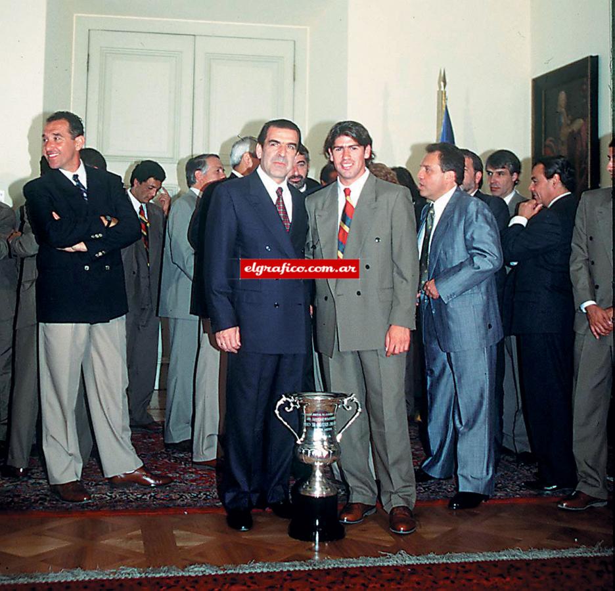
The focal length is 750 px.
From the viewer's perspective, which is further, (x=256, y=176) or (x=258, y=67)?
(x=258, y=67)

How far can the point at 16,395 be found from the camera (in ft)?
11.7

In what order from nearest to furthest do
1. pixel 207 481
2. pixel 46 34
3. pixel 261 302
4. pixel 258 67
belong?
pixel 261 302
pixel 207 481
pixel 46 34
pixel 258 67

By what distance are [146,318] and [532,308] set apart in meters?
2.33

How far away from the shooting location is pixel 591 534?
275 cm

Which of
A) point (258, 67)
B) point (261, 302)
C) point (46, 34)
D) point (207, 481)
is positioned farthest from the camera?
point (258, 67)

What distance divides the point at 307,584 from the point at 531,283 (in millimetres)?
1819

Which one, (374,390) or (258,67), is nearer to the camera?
(374,390)

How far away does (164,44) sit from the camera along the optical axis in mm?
6258

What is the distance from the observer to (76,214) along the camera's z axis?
10.3 ft

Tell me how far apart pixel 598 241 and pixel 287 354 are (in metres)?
1.38

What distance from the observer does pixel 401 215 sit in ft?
9.34

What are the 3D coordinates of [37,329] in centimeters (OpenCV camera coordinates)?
(-121, 15, 337)

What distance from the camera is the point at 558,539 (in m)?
2.70

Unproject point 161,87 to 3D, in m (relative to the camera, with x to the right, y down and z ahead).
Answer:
(-1.22, -1.74, 6.26)

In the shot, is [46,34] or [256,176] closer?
[256,176]

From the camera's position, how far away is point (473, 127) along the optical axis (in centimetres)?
590

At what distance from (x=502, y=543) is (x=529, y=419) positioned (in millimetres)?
899

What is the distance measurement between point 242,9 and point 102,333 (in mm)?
3836

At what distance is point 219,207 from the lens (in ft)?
9.32

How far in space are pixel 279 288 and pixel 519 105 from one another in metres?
3.90

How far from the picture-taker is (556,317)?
336 cm

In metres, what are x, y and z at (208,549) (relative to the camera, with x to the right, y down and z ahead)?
(-0.33, 0.86, 2.54)
